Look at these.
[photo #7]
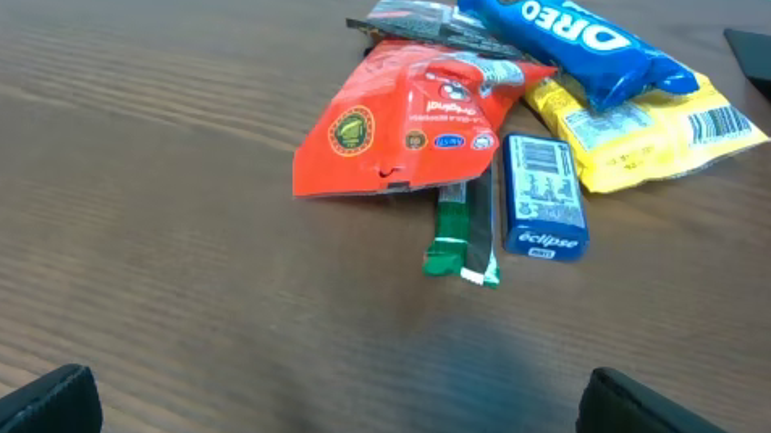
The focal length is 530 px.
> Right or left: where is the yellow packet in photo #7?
right
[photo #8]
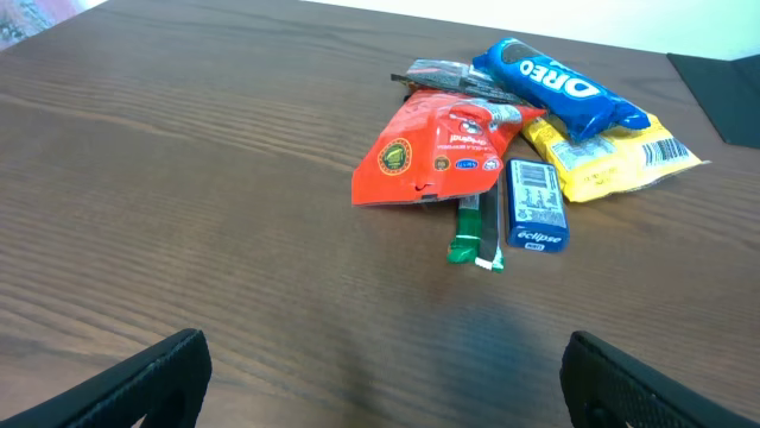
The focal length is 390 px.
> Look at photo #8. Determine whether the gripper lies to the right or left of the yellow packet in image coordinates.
left
